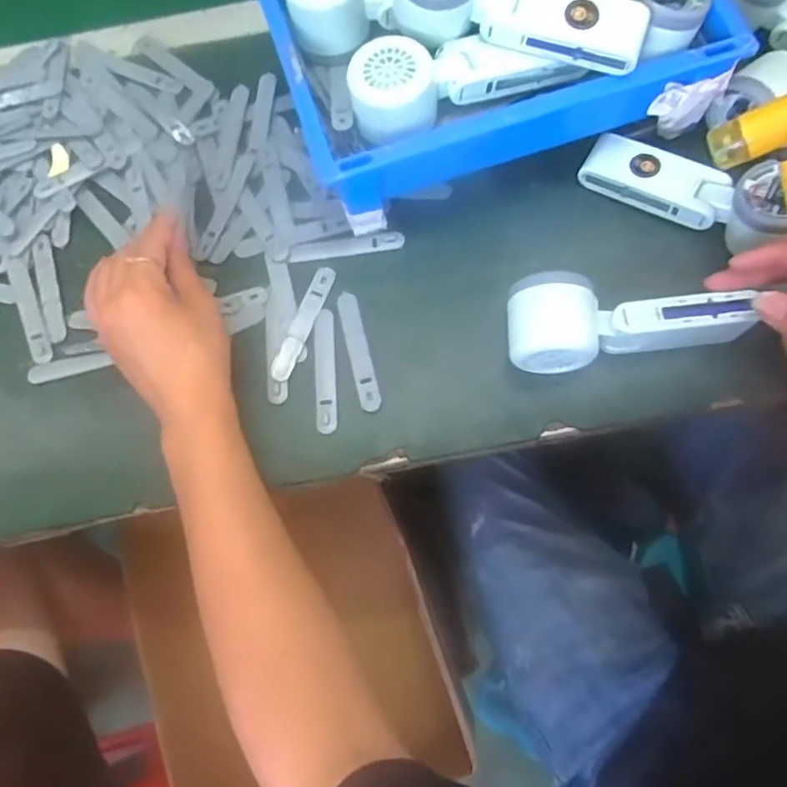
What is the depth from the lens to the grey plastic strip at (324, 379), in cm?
47.2
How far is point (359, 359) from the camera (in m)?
0.475
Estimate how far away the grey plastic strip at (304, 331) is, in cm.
48.0
